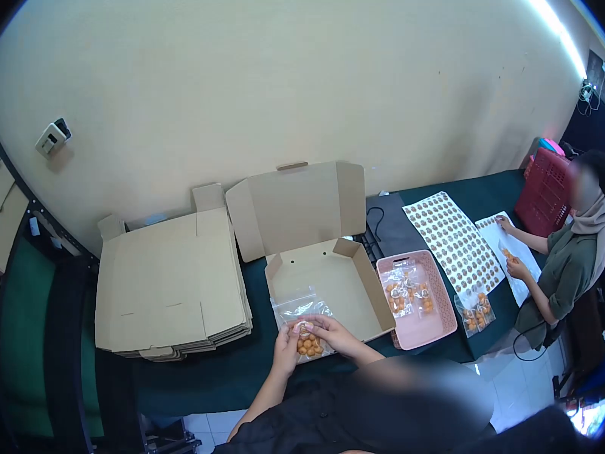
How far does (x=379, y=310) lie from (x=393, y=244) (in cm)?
25.9

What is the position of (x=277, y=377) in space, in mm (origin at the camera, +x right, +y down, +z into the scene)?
(-50, 303, 393)

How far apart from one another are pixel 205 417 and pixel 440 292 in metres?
1.45

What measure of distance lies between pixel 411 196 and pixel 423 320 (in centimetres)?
55.4

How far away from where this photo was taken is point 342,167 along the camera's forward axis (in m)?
0.77

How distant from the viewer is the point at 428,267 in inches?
29.98

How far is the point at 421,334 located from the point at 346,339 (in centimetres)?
37.4

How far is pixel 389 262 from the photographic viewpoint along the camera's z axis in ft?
2.53

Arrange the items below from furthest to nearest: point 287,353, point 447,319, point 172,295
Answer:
point 447,319, point 172,295, point 287,353

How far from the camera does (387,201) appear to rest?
3.098 ft

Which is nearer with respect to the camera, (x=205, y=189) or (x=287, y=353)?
(x=287, y=353)

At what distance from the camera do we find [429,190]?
3.277 feet

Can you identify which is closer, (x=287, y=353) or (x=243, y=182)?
(x=287, y=353)

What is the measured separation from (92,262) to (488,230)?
1.77 meters

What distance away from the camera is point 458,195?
1.02 m

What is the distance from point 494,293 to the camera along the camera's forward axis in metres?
0.67

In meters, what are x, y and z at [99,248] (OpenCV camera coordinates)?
(-0.718, 0.073, 0.582)

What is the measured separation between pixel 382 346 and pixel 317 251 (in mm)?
409

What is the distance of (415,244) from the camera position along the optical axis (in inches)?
31.83

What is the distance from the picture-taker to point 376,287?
2.290ft

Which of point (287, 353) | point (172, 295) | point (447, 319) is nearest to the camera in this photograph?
point (287, 353)

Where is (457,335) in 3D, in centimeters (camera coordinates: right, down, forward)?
(51.8, 36.0, 58.3)

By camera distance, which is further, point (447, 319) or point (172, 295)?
point (447, 319)
